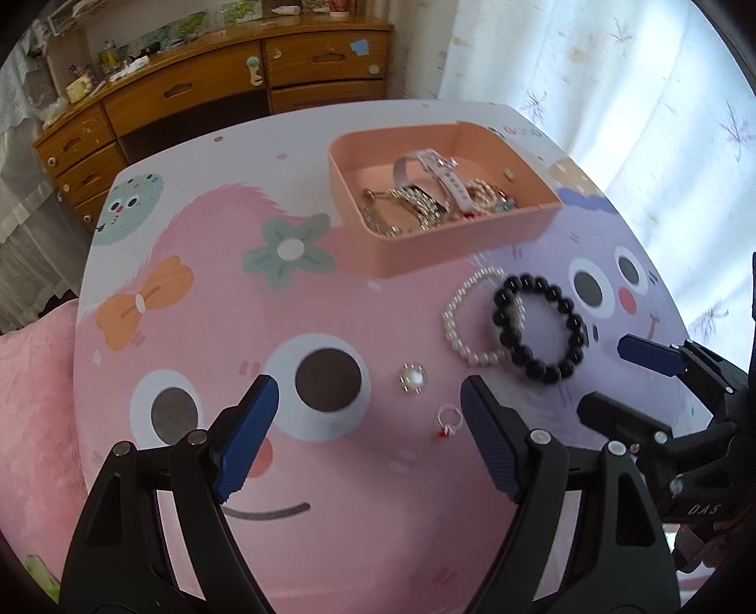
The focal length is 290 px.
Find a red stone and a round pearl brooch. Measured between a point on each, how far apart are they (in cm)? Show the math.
Red stone: at (448, 420), depth ≈ 16.7 cm
Round pearl brooch: at (412, 378), depth ≈ 17.5 cm
Gap across the image ≈ 3.5 cm
Depth gap = 17.5 - 16.7 = 0.8 cm
Total distance = √(gap across the image² + depth gap²) = √(3.5² + 0.8²) = 3.6 cm
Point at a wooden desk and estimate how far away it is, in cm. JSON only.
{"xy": [212, 89], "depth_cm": 54.9}
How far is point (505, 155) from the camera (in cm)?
24.6
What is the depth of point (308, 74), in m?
0.61
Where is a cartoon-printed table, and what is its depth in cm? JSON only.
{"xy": [198, 302], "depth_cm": 19.3}
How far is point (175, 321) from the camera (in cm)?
18.4
